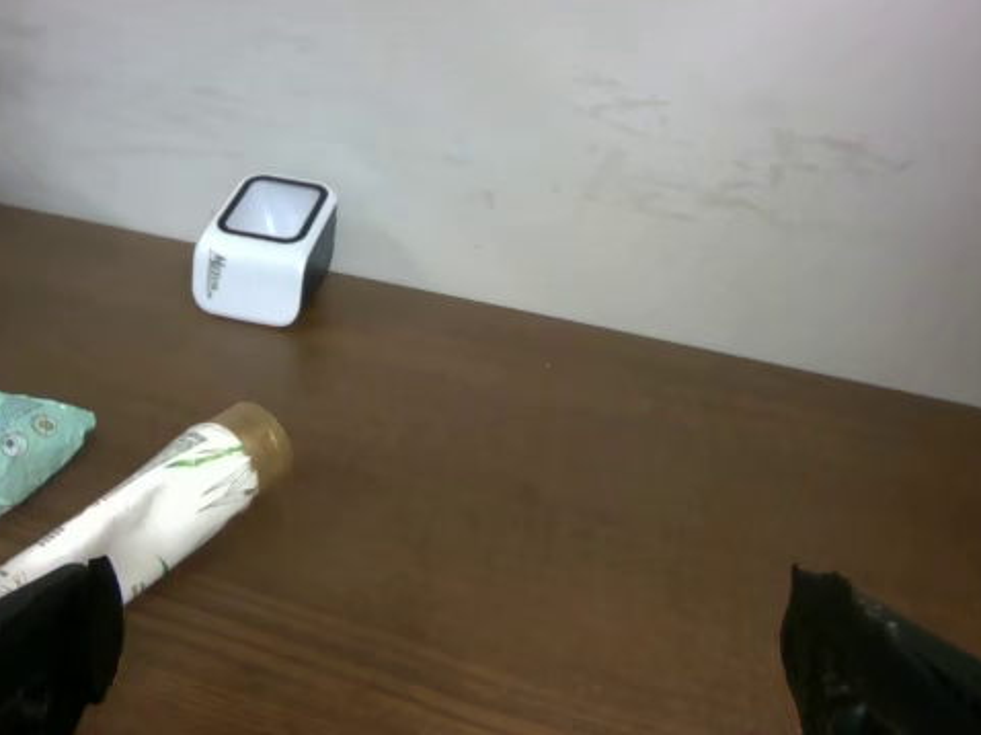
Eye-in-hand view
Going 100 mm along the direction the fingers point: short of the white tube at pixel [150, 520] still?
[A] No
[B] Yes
[B] Yes
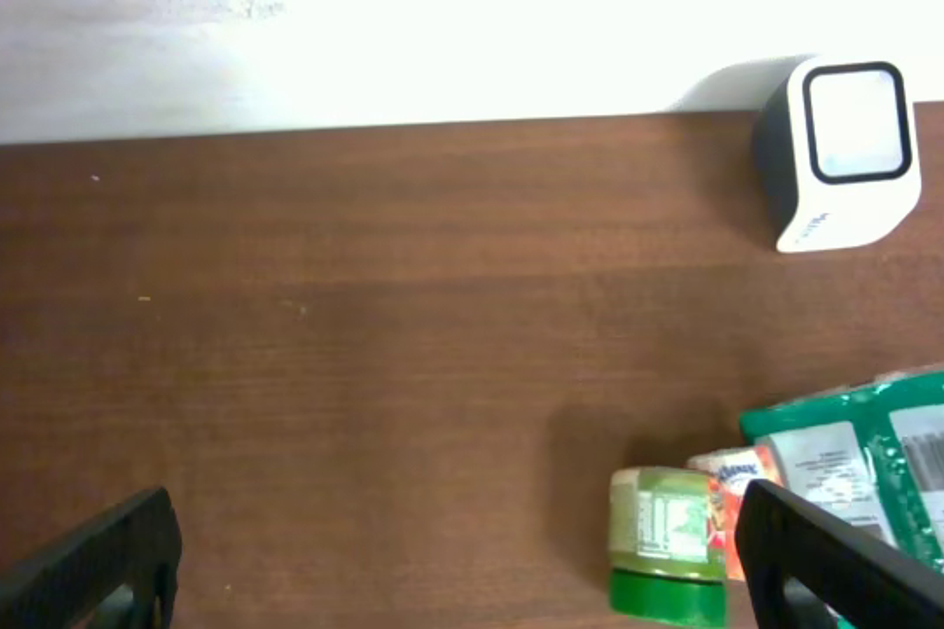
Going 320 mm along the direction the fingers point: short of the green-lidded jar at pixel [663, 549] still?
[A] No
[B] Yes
[A] No
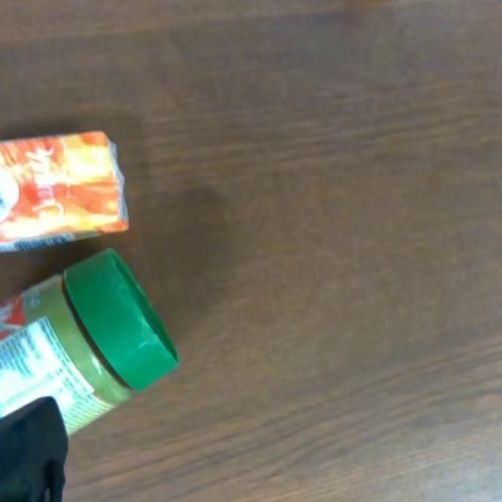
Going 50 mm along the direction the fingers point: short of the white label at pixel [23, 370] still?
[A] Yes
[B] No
[A] Yes
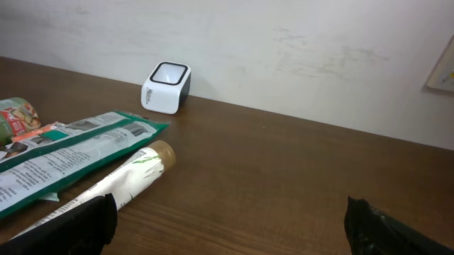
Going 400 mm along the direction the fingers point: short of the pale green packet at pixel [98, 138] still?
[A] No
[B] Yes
[A] No
